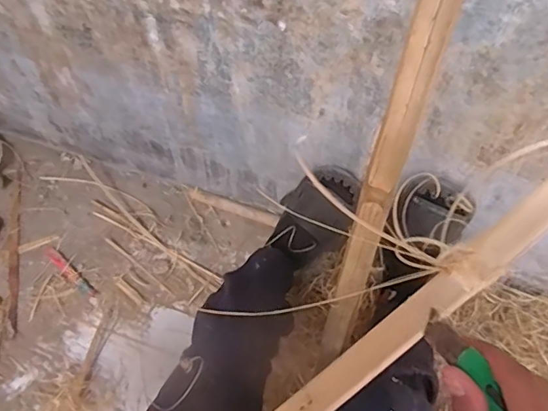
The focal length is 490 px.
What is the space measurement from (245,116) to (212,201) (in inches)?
12.12

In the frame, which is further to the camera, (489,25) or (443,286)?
(489,25)

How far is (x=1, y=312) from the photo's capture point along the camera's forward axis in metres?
1.03

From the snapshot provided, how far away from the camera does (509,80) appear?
0.69 meters

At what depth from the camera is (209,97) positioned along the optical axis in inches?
36.33

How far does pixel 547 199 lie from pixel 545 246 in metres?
0.70

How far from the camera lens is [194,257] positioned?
3.630 ft

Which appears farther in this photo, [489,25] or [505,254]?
[489,25]

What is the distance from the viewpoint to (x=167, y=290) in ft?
3.50

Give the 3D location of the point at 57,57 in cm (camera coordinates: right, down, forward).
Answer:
(-45.4, -31.1, 100.7)

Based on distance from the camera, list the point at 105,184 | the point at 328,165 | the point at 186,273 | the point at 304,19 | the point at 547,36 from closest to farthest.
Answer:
1. the point at 547,36
2. the point at 304,19
3. the point at 328,165
4. the point at 186,273
5. the point at 105,184

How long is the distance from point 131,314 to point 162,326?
2.88 inches

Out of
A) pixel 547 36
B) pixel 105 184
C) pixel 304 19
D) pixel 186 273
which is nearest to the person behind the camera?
pixel 547 36

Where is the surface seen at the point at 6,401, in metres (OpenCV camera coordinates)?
(-0.530, 0.389, 0.948)

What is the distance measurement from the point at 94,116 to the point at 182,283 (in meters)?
0.43

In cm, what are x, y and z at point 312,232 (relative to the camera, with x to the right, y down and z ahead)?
(7.6, 5.3, 98.7)

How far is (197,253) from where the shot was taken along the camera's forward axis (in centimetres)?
111.6

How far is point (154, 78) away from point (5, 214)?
0.55m

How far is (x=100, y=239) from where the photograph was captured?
1.13 m

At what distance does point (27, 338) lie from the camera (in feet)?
3.32

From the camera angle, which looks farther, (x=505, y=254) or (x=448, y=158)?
(x=448, y=158)

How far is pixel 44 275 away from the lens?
42.41 inches

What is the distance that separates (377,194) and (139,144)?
0.75 metres
